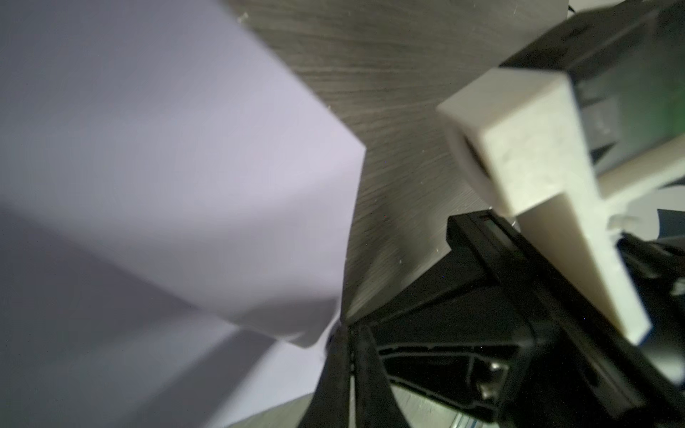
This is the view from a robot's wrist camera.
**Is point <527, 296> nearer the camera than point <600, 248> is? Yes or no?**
No

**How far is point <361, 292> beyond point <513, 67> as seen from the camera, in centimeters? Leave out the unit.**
6.6

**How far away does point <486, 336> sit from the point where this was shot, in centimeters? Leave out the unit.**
8.4

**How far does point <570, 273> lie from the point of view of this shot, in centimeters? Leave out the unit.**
8.6

